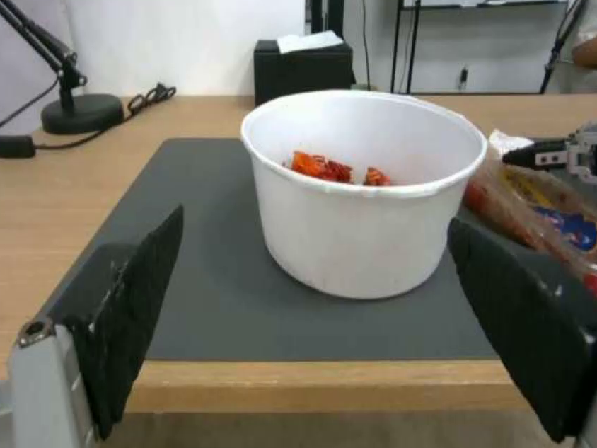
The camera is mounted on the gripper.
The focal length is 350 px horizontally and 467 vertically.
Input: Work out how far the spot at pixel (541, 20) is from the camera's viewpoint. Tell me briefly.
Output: The depth is 2878 millimeters.
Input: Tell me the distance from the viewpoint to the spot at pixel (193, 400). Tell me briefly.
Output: I'd estimate 257 millimeters.
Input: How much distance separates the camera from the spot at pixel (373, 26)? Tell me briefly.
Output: Around 2804 millimeters.
